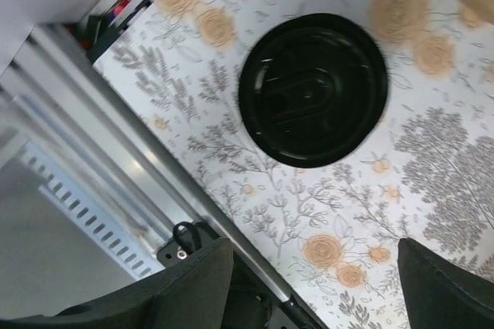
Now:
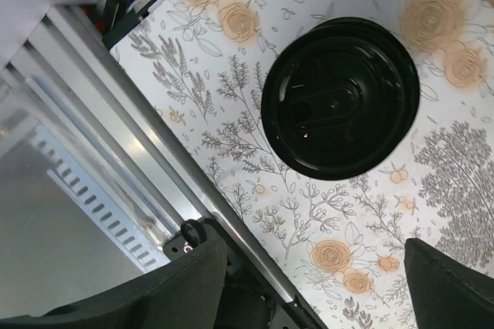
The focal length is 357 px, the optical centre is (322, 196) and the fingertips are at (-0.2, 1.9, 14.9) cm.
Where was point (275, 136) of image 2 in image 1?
[256, 132]
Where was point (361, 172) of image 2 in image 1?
[340, 157]
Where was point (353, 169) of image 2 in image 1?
[333, 154]
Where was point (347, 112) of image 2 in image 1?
[321, 102]
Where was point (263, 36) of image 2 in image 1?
[239, 39]
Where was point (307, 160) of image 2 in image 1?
[287, 149]
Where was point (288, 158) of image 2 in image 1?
[271, 151]
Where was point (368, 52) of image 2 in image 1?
[337, 42]
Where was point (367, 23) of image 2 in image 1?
[335, 17]
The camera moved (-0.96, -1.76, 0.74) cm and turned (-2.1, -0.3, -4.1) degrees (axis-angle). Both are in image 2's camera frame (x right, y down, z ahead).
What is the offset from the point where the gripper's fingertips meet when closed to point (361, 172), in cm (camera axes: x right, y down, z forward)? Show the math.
In image 1: (340, 157)
Lens distortion: small
Without the rotation = (340, 157) rotated by (2.1, 0.3, 4.1) degrees = (345, 145)
Disparity in y = 145 - 172 = -27 px
Pixels from centre = 145 - 196 = -51 px
Depth = (focal length * move down - pixels from centre * move ahead) / disparity = (357 * (-1.76) - (-51) * 0.74) / (-27) = (-628.32 - (-37.74)) / (-27) = -590.58 / (-27) = 21.9 cm
Right of the camera = (x - centre x) * depth / focal length = (361 - 322) * 21.9 / 357 = 2.4 cm
Down from the camera = (y - centre y) * depth / focal length = (172 - 196) * 21.9 / 357 = -1.5 cm
Offset = (right, down, depth) - fingertips = (2.4, -1.5, 21.9) - (-0.2, 1.9, 14.9) = (2.6, -3.4, 7.0) cm
Would the fingertips close on that exact spot? no
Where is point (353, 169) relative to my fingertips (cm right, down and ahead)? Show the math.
In image 1: (333, 154)
Lens distortion: small
Without the rotation = (333, 154) rotated by (2.1, 0.3, 4.1) degrees = (338, 142)
Disparity in y = 142 - 169 = -27 px
Pixels from centre = 142 - 196 = -54 px
Depth = (focal length * move down - pixels from centre * move ahead) / disparity = (357 * (-1.76) - (-54) * 0.74) / (-27) = (-628.32 - (-39.96)) / (-27) = -588.36 / (-27) = 21.8 cm
Right of the camera = (x - centre x) * depth / focal length = (353 - 322) * 21.8 / 357 = 1.9 cm
Down from the camera = (y - centre y) * depth / focal length = (169 - 196) * 21.8 / 357 = -1.6 cm
Offset = (right, down, depth) - fingertips = (1.9, -1.6, 21.8) - (-0.2, 1.9, 14.9) = (2.1, -3.5, 6.9) cm
Would the fingertips close on that exact spot? no
